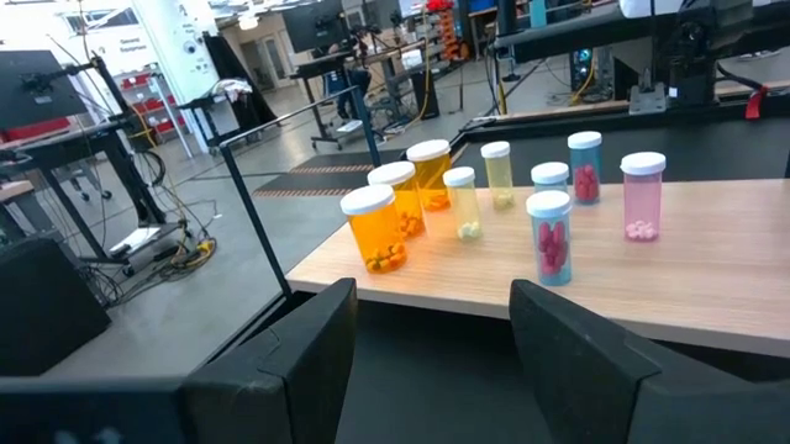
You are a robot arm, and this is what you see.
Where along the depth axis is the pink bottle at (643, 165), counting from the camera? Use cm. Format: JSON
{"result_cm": 26.7}
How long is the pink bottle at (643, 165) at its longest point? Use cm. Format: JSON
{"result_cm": 6.5}
